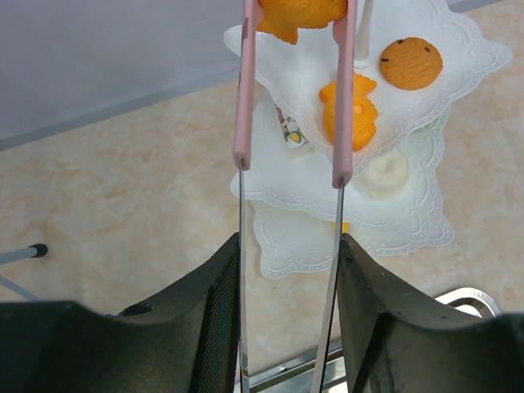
Prompt: Would you mind estimating how wide the round cookie @ (x=409, y=59) is?
Options: 0.044 metres | 0.097 metres | 0.065 metres | 0.029 metres
Response: 0.044 metres

Prompt: Between the round cookie @ (x=409, y=59) and the orange pastry @ (x=363, y=110), what's the distance?
Options: 0.056 metres | 0.084 metres
Response: 0.056 metres

